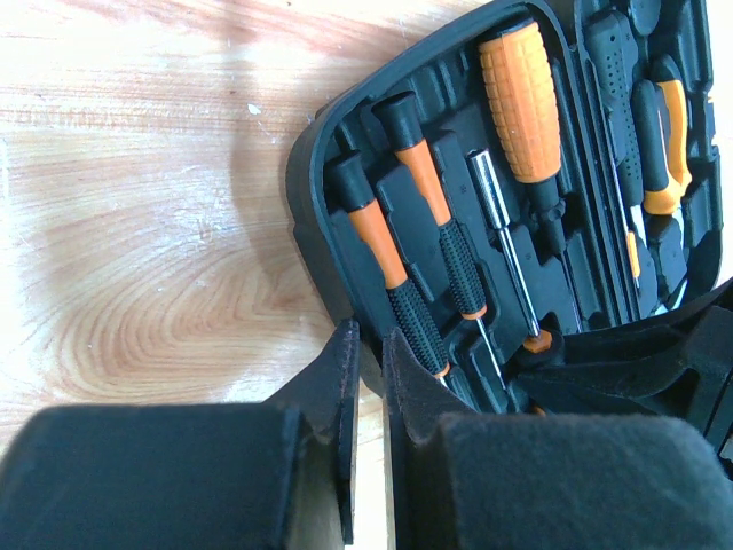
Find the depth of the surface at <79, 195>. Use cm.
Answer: 11.6 cm
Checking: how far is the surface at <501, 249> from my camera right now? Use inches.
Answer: 7.5 in
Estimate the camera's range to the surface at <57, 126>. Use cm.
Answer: 11.1 cm
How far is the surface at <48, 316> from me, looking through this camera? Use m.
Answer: 0.115 m
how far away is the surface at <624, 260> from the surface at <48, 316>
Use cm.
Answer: 25.8 cm
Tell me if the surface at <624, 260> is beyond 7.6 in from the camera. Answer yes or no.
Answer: yes
